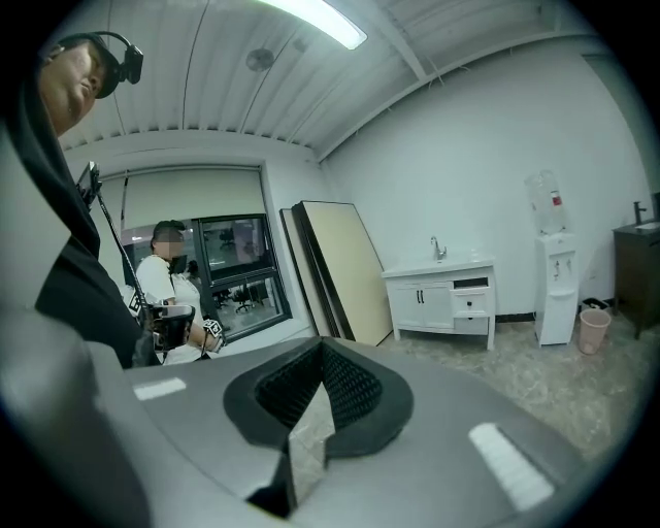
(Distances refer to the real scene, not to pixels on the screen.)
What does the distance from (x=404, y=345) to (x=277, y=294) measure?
5.734 ft

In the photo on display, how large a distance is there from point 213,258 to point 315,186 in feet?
6.012

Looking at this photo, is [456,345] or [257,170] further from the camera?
[257,170]

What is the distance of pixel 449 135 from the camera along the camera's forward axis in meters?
1.149

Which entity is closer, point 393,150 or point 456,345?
point 456,345

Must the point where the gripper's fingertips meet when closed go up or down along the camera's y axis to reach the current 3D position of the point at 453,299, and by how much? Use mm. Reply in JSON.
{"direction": "down", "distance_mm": 241}

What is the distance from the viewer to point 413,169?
1.564 m

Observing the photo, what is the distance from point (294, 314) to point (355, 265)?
1.069m

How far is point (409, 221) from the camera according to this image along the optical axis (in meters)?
1.747

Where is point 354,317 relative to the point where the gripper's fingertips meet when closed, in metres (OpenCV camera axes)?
(0.293, 0.543, 1.464)

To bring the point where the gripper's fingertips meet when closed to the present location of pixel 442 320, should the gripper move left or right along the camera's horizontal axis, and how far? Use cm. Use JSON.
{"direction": "right", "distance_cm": 108.4}

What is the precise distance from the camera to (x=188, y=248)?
1429mm

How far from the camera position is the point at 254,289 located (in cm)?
194.9

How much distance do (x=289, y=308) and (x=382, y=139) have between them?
2679 millimetres

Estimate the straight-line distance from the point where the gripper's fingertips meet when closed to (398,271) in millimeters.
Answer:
1540

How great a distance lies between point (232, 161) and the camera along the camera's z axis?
1.729 m

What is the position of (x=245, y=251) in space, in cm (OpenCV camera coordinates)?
(-106.5, -12.2, 191.6)

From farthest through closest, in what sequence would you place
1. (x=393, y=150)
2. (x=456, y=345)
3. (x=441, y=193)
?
(x=393, y=150) → (x=441, y=193) → (x=456, y=345)

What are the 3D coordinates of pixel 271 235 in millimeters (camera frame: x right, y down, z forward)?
(-767, -344, 2084)

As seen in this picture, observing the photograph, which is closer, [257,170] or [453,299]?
[453,299]

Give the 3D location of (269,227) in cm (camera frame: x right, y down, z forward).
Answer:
(-79.9, -46.1, 208.0)

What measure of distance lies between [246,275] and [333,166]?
7.251 ft

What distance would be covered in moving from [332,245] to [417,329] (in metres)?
1.285

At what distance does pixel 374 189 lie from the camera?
6.564 ft

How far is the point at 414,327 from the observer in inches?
56.53

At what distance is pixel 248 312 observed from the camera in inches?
73.19

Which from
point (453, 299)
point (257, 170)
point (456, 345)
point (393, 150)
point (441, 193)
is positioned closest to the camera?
point (453, 299)
